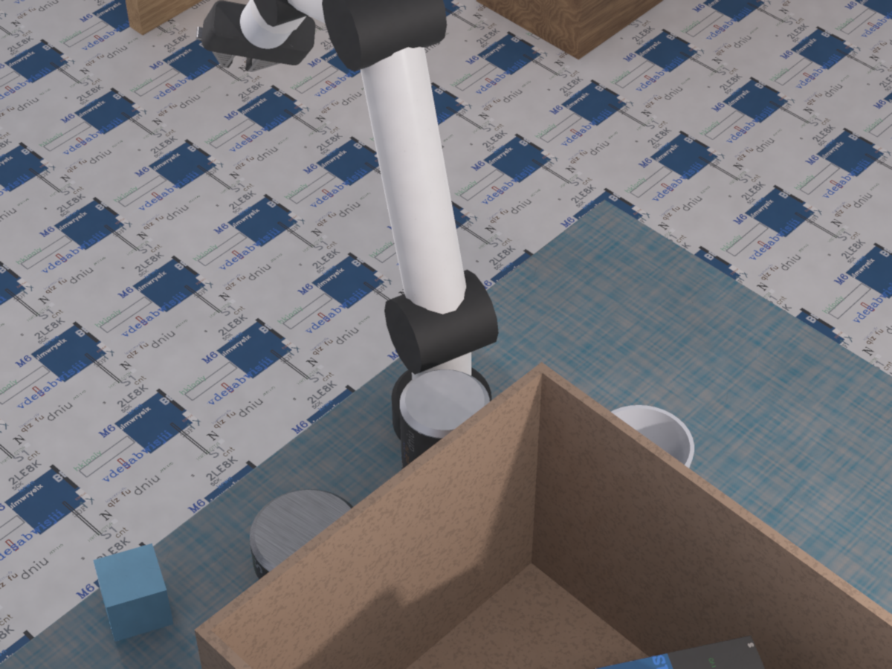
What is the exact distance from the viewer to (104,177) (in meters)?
2.58

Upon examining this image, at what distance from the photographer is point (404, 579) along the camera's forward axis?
3.968ft

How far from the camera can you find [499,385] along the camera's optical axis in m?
1.48

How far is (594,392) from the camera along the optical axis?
1.47m

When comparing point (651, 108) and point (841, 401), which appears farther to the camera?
point (651, 108)

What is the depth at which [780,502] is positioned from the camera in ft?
4.58

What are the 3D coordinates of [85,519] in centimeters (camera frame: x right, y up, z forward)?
(-43.5, -22.4, 216.1)

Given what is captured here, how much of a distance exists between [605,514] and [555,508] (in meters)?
0.06

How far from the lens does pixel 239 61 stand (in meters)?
2.75

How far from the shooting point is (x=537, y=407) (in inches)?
47.90

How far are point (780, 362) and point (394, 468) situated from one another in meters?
0.34

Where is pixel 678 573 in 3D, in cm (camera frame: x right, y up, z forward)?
(15.6, -16.1, 120.4)

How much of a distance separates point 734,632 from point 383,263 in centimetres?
132.8

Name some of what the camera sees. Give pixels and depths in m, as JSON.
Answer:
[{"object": "block", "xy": [133, 592], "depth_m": 1.287}]

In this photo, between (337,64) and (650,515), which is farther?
(337,64)

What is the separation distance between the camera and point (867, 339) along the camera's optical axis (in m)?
2.36

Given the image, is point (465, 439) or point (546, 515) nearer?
point (465, 439)

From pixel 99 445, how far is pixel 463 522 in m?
1.10
